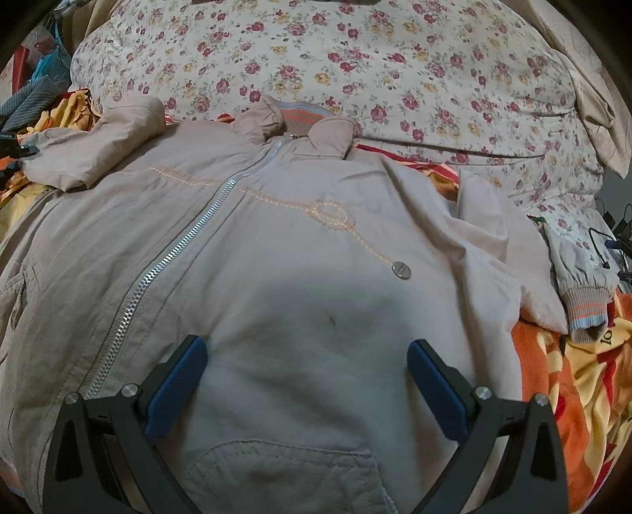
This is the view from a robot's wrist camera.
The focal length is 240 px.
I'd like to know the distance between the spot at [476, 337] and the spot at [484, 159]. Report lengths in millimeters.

344

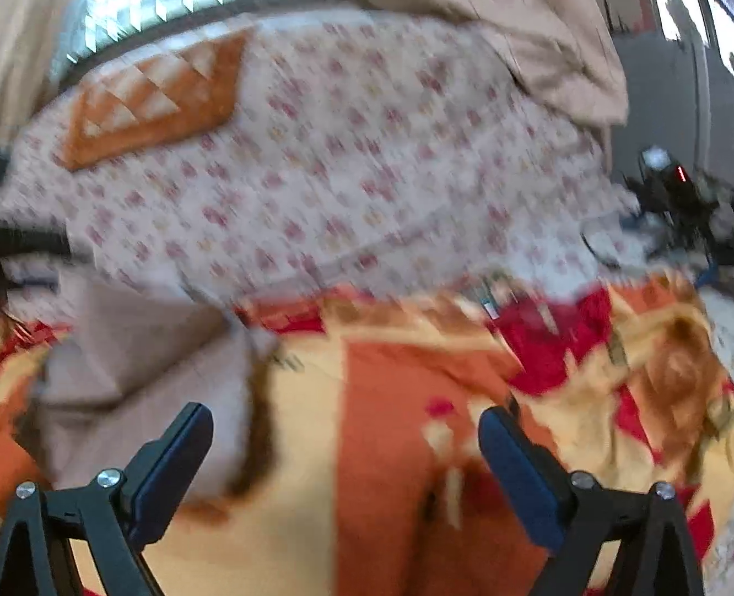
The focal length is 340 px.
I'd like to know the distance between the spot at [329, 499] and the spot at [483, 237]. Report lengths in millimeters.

436

